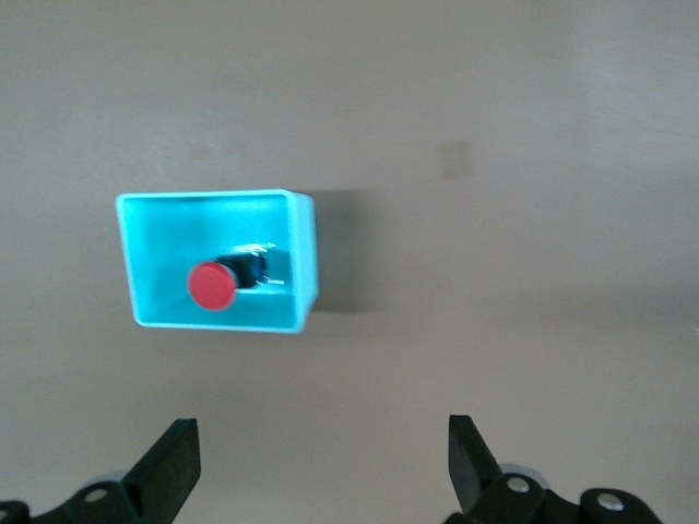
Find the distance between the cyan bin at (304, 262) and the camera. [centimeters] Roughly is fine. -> It's about 33 centimeters away.
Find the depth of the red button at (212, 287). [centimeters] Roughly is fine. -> It's about 32 centimeters away.
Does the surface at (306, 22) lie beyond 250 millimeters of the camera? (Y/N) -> Y
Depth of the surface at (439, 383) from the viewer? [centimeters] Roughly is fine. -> Maybe 39 centimeters.
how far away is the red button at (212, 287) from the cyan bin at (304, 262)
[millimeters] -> Just about 72 millimeters.
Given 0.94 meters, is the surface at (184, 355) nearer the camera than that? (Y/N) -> Y
